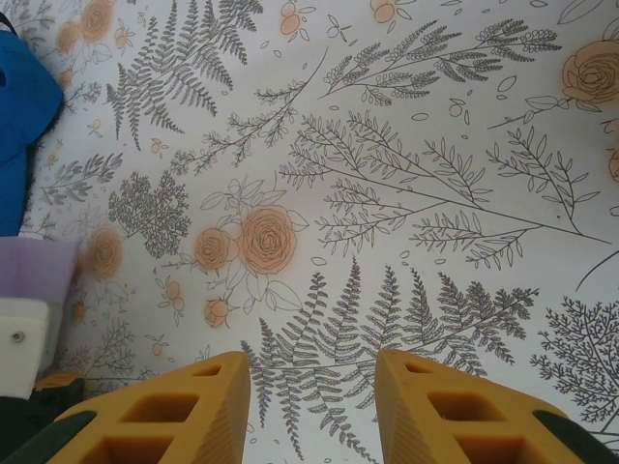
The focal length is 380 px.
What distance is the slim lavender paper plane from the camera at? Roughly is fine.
Around 30 cm
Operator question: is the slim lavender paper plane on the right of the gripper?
Nope
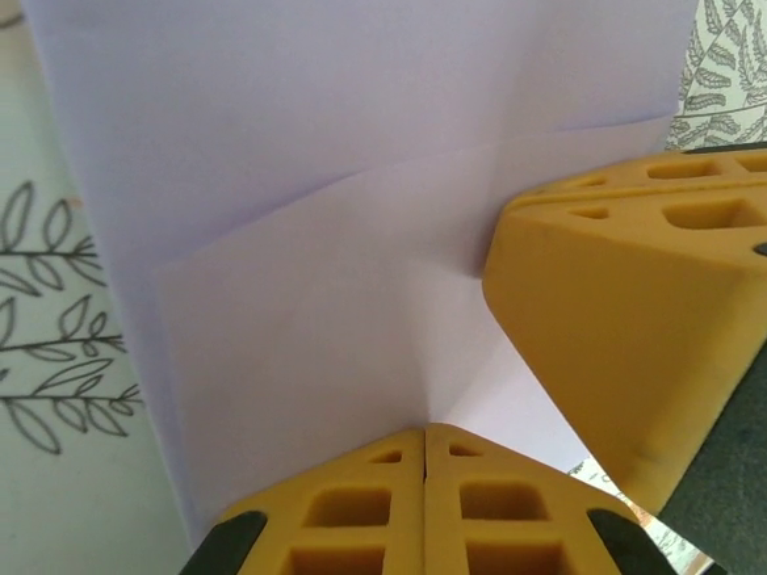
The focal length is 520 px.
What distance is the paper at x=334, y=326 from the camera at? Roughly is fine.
Around 7 cm
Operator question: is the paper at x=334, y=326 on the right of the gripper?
Nope
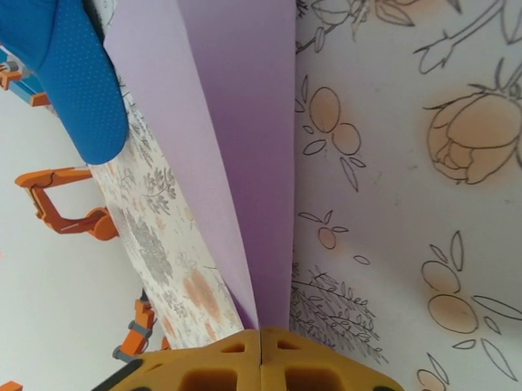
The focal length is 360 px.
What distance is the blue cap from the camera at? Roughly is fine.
Around 23 cm
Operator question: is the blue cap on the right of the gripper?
Nope
